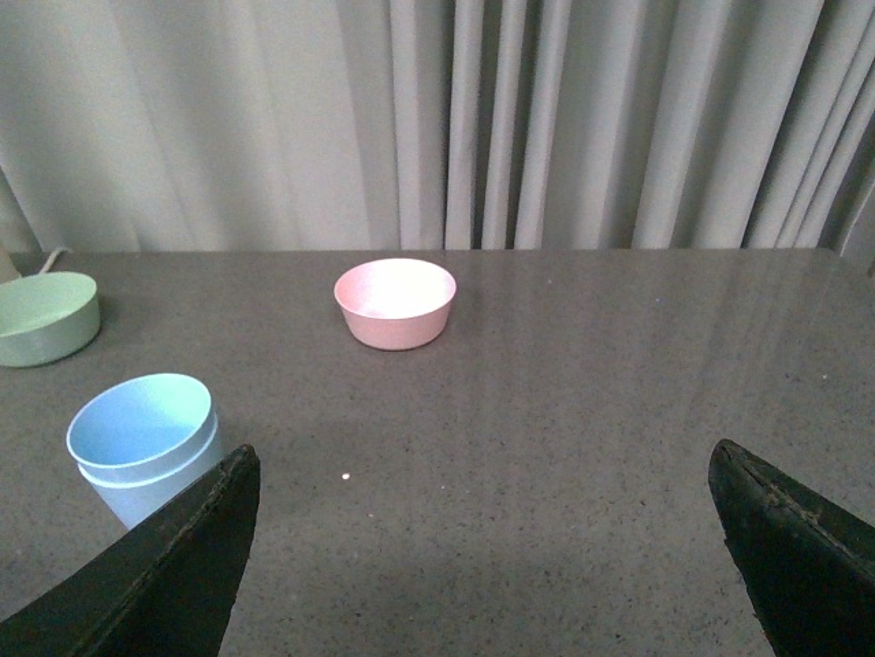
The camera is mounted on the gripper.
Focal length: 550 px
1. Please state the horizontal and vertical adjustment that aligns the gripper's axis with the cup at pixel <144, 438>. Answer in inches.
Shift 7.8 in left and 6.4 in down.
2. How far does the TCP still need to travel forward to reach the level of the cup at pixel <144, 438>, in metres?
Roughly 0.191 m ahead of the tips.
